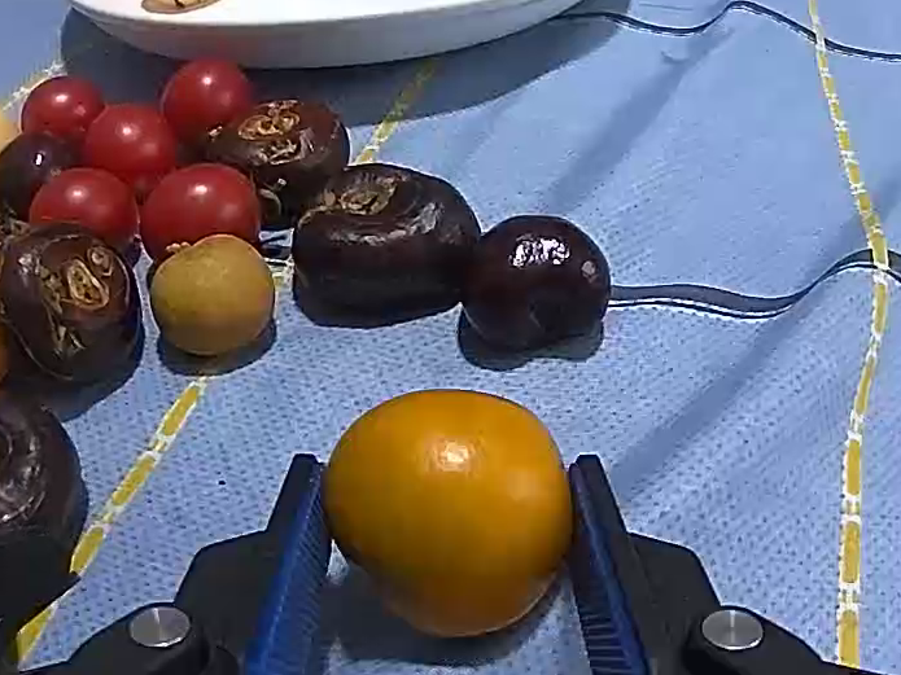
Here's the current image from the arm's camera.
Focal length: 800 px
Considering only the image's vertical axis, the way the plain yellow-orange fruit @ <447, 502> lies from the small dark purple round fruit @ <534, 279> is down.
Pushing the plain yellow-orange fruit @ <447, 502> to the small dark purple round fruit @ <534, 279> moves it, in depth from the camera, farther
